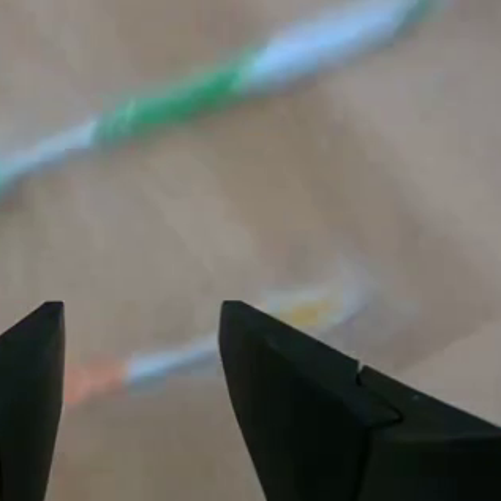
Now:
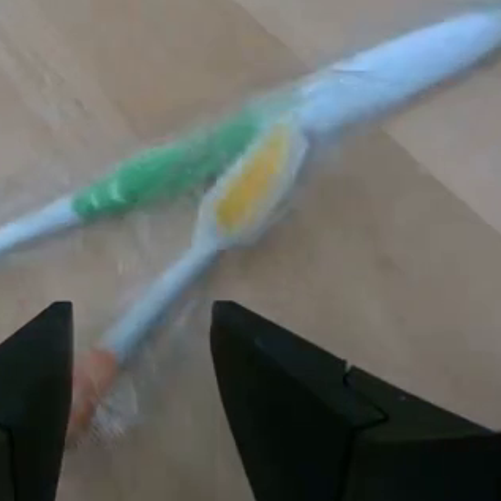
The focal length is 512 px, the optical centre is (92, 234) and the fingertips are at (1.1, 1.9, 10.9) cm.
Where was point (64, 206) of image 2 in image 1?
[86, 134]
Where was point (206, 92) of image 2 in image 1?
[194, 48]
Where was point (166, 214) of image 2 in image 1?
[164, 142]
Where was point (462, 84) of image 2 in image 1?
[381, 53]
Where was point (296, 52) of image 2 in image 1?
[264, 20]
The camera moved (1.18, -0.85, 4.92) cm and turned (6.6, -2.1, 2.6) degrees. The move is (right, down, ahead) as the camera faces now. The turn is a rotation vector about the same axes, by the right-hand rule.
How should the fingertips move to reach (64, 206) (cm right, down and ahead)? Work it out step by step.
Same point in image 1: (86, 134)
Lens distortion: small
With the camera's turn undone = (86, 134) rotated by (-6.6, 2.1, -2.6) degrees = (102, 194)
Disparity in x = 102 - 64 = 38 px
Pixels from centre = 102 - 92 = 10 px
Depth = (focal length · move right - pixels from centre · move ahead) / disparity = (512 · 1.18 - 10 · 4.92) / 38 = (604.16 - 49.2) / 38 = 554.96 / 38 = 14.6 cm
Right of the camera = (x - centre x) · depth / focal length = (64 - 92) · 14.6 / 512 = -0.8 cm
Down from the camera = (y - centre y) · depth / focal length = (206 - 234) · 14.6 / 512 = -0.8 cm
Offset = (right, down, depth) - fingertips = (-0.8, -0.8, 14.6) - (1.1, 1.9, 10.9) = (-1.9, -2.7, 3.7) cm
If I closed now, would that point be between the fingertips? no
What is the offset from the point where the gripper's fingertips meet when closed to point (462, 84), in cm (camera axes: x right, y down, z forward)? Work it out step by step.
Same point in image 1: (381, 53)
Lens distortion: small
With the camera's turn undone = (381, 53) rotated by (-6.6, 2.1, -2.6) degrees = (388, 101)
Disparity in x = 388 - 462 = -74 px
Pixels from centre = 388 - 92 = 296 px
Depth = (focal length · move right - pixels from centre · move ahead) / disparity = (512 · 1.18 - 296 · 4.92) / (-74) = (604.16 - 1456.32) / (-74) = -852.16 / (-74) = 11.5 cm
Right of the camera = (x - centre x) · depth / focal length = (462 - 92) · 11.5 / 512 = 8.3 cm
Down from the camera = (y - centre y) · depth / focal length = (84 - 234) · 11.5 / 512 = -3.4 cm
Offset = (right, down, depth) - fingertips = (8.3, -3.4, 11.5) - (1.1, 1.9, 10.9) = (7.2, -5.3, 0.6) cm
If I closed now, would that point be between the fingertips? no
